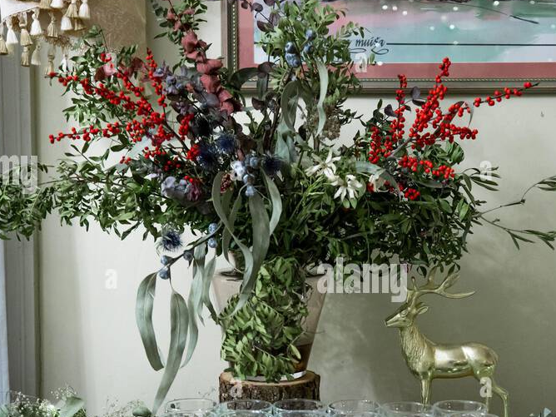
How far off is the tree stump slice at [270, 389] from whoever took this picture, in m? A rough figure will do. 1.7
If I'm looking through this camera, how far away is the golden deer statue at [442, 353], in m? A rough figure will do. 1.8
How far is the golden deer statue at [442, 353] to the tree stump slice at [270, 389], in m? A rough figure will do. 0.3
